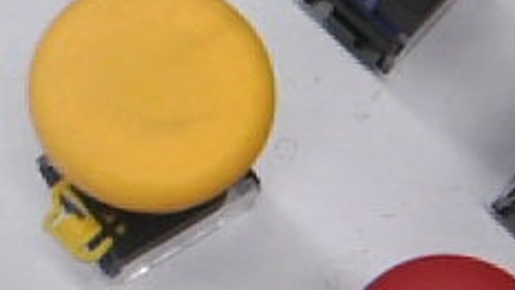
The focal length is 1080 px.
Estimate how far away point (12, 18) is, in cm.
24.2
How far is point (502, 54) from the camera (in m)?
0.267
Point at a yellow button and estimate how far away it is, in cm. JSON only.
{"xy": [151, 74], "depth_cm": 17.1}
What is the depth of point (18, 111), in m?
0.238
